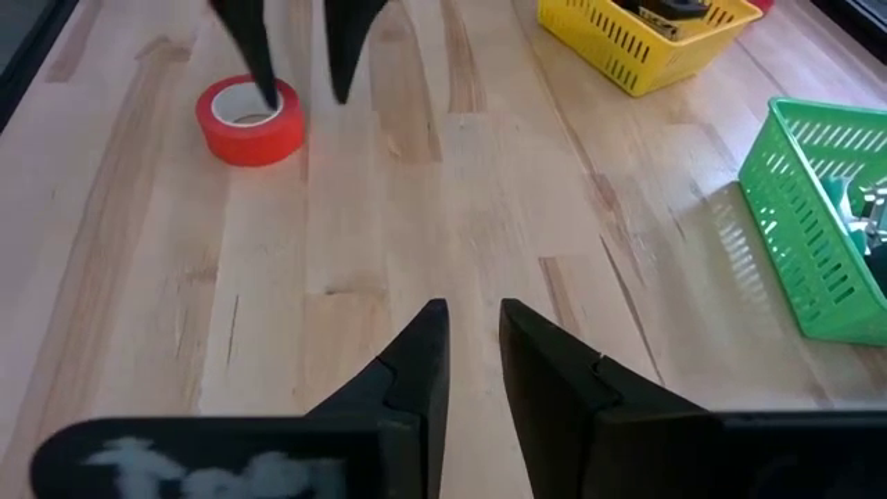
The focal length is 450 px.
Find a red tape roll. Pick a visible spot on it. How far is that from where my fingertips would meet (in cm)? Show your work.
Where the fingertips would meet: pixel (484, 326), depth ~ 10.9 cm
Red tape roll: pixel (251, 144), depth ~ 27.2 cm
Ahead = object depth - fingertip depth = 27.2 - 10.9 = 16.3 cm
Right of the fingertips ~ -12.4 cm
Down from the fingertips ~ -8.2 cm
Total distance = sqrt(ahead**2 + right**2 + down**2) = sqrt(16.3**2 + (-12.4)**2 + (-8.2)**2) = 22.1 cm
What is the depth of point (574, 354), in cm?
7.6
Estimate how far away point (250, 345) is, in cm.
21.8
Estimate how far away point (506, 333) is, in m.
0.098
